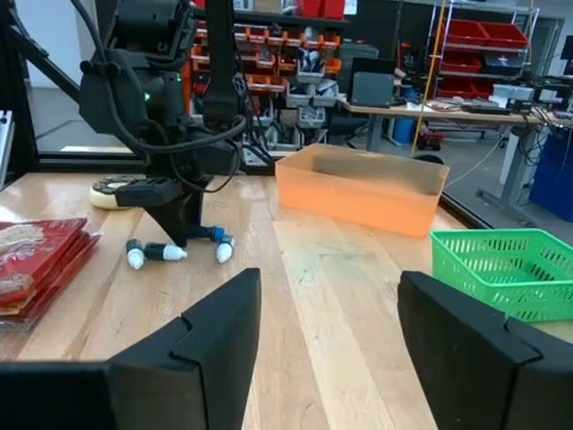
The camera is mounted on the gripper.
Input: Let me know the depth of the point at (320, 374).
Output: 0.31 m
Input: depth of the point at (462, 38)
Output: 4.43 m
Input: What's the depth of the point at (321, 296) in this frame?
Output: 0.41 m
